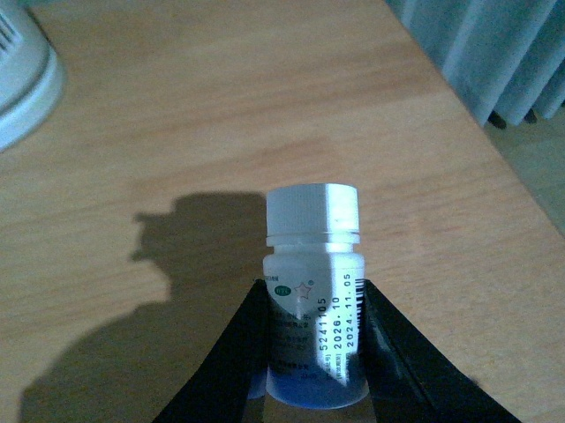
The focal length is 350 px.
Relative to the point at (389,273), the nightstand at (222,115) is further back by 6 cm.
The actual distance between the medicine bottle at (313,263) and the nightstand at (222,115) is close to 15 cm.
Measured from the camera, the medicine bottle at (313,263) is 9 cm away.
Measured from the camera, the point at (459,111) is 21 cm away.
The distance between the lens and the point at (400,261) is 16 cm.
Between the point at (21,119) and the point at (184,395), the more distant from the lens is the point at (21,119).
